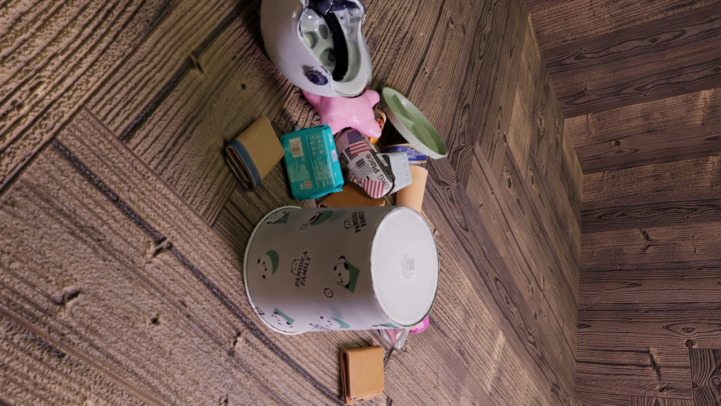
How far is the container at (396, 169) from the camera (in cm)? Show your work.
Endpoints: (359, 179), (412, 179)
Actual size ≈ 12.0 cm
Size in the image = 412 - 359 = 53 px
Focal length ≈ 520 px
Depth = focal length * actual size / size in the image = 520 * 12.0 / 53 = 117.7 cm
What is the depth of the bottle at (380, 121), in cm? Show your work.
Endpoints: (382, 111), (369, 141)
Actual size ≈ 7.6 cm
Size in the image = sqrt((382 - 369)^2 + (141 - 111)^2) = 33 px
Depth = focal length * actual size / size in the image = 520 * 7.6 / 33 = 119.8 cm
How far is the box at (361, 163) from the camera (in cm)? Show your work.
Endpoints: (336, 135), (391, 193)
Actual size ≈ 16.7 cm
Size in the image = sqrt((391 - 336)^2 + (193 - 135)^2) = 80 px
Depth = focal length * actual size / size in the image = 520 * 16.7 / 80 = 108.5 cm
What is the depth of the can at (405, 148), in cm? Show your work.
Endpoints: (389, 145), (425, 163)
Actual size ≈ 10.0 cm
Size in the image = sqrt((425 - 389)^2 + (163 - 145)^2) = 40 px
Depth = focal length * actual size / size in the image = 520 * 10.0 / 40 = 130.0 cm
